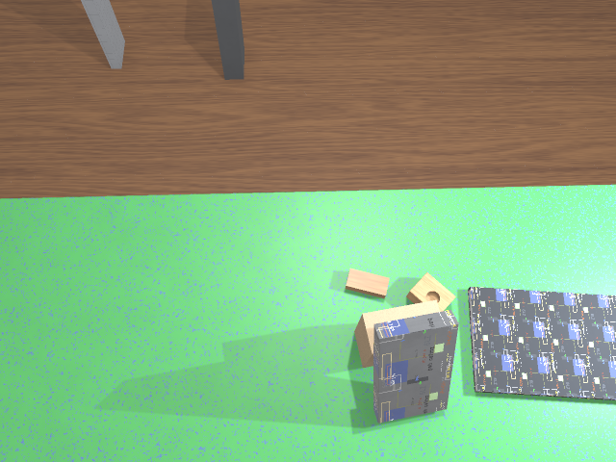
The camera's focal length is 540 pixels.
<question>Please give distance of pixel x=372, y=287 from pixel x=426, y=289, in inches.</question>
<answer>3.5</answer>
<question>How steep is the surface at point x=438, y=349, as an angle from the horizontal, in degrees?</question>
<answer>60</answer>
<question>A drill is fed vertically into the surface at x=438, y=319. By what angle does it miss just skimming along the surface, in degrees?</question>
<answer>60</answer>
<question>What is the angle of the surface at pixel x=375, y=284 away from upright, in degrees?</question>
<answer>90</answer>
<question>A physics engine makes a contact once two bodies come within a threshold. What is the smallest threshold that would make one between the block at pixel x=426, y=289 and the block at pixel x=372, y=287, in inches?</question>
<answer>1.4</answer>
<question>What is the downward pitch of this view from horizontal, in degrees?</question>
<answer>66</answer>
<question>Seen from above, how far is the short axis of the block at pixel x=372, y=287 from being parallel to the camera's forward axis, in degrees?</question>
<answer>14</answer>
